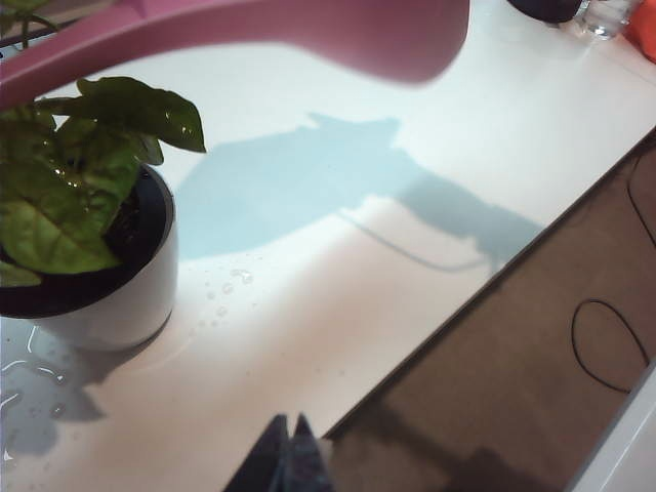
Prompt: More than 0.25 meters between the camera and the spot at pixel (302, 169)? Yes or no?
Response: yes

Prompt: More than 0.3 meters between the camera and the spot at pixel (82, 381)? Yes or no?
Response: yes

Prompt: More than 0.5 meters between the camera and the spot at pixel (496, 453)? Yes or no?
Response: yes

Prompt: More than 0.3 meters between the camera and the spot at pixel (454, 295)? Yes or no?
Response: yes

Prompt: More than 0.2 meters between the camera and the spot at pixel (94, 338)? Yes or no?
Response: yes

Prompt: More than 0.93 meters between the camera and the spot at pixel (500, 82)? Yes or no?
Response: no

